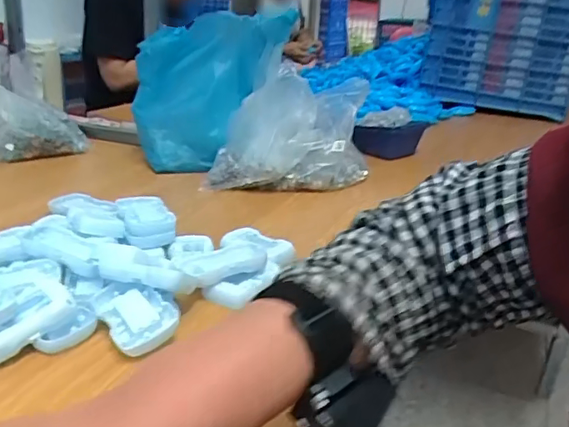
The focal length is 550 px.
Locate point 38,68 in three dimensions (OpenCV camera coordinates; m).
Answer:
(-0.536, -0.316, 1.196)

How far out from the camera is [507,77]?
1.59 meters

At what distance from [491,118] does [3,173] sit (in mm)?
1272

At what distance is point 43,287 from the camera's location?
498mm

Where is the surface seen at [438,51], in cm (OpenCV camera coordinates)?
(45.9, -48.3, 163.0)

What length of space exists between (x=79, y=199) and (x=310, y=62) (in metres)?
1.85

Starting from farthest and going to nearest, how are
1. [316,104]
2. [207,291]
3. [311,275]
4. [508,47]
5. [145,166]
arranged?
[508,47]
[145,166]
[316,104]
[207,291]
[311,275]

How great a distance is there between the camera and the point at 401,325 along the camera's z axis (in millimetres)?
335

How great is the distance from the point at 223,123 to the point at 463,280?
641 mm

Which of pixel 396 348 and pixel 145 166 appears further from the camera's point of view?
pixel 145 166

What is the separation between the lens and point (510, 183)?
0.32 m

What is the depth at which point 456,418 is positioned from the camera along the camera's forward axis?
156.6 cm

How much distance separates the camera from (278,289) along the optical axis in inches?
12.95

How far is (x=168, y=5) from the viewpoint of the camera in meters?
1.67

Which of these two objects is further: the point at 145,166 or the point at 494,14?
the point at 494,14

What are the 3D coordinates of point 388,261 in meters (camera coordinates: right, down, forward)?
(0.064, 0.029, 0.336)

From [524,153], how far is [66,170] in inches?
33.95

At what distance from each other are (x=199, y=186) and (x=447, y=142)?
903mm

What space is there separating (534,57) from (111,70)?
3.967ft

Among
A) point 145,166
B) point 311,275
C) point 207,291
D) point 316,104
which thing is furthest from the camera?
point 145,166

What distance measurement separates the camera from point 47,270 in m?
0.56

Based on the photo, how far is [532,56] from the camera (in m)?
1.56

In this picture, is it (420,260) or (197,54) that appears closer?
(420,260)
